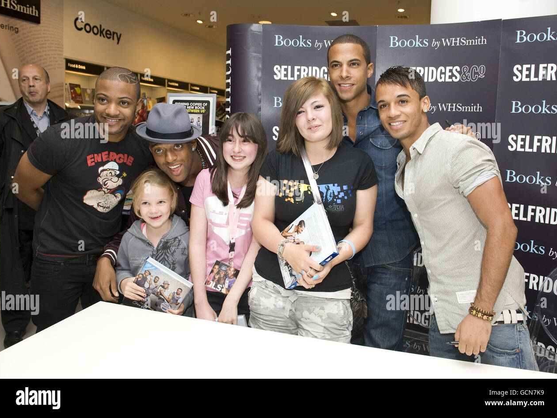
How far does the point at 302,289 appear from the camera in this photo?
1899 millimetres

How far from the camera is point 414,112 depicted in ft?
6.05

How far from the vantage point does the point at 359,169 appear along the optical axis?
6.34 ft

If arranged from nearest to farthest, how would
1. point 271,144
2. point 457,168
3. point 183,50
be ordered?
point 457,168
point 271,144
point 183,50

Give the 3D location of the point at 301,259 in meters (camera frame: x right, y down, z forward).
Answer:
(0.10, 0.21, 1.75)

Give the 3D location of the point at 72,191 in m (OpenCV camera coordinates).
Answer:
(-1.17, -0.10, 2.37)

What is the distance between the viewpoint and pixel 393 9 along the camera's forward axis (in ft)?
26.4

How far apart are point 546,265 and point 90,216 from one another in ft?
9.07

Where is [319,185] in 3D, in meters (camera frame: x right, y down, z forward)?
(0.19, -0.11, 1.92)

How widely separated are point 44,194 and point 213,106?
1329 millimetres

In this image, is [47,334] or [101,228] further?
[101,228]

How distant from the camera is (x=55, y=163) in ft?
7.46

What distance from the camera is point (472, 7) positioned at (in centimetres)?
279

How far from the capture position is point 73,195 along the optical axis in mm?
2368

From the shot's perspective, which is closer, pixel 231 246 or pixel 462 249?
pixel 462 249

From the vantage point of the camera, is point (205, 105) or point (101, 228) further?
point (205, 105)

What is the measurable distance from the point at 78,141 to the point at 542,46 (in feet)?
8.99

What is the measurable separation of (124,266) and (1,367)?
1.19 metres

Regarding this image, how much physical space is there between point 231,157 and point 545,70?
1.94 metres

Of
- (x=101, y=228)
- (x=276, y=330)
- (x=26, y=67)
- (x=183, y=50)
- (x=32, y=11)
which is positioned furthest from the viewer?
(x=183, y=50)

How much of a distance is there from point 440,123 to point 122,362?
2422 mm

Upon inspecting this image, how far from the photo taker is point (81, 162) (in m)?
2.29

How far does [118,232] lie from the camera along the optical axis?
8.30ft
